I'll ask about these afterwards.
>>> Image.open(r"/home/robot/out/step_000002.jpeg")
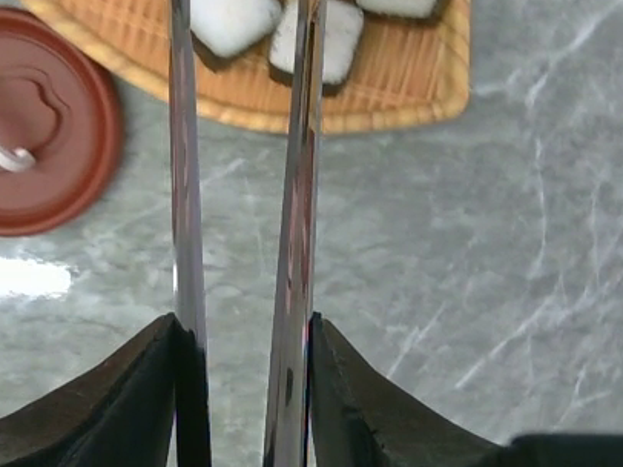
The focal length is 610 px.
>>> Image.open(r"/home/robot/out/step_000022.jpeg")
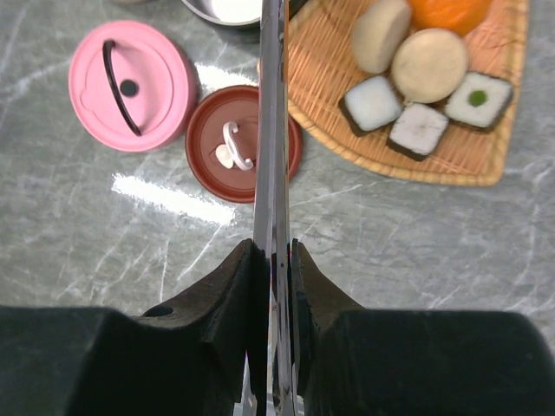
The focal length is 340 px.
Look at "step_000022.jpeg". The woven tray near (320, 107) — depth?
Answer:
Approximately 12 inches.
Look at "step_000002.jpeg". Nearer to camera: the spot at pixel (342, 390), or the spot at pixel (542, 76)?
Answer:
The spot at pixel (342, 390).
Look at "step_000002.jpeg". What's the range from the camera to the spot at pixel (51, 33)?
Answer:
Approximately 11 inches.
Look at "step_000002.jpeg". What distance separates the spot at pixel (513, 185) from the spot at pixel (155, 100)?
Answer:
Approximately 8 inches.
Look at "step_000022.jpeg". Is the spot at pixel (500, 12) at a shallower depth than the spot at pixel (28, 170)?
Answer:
Yes.
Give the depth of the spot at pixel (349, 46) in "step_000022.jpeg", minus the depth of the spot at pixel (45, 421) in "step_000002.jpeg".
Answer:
9 inches.
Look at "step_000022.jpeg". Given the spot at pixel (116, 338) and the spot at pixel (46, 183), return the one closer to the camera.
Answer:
The spot at pixel (116, 338).
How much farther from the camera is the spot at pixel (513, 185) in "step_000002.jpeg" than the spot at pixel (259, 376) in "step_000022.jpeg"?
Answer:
10 inches.
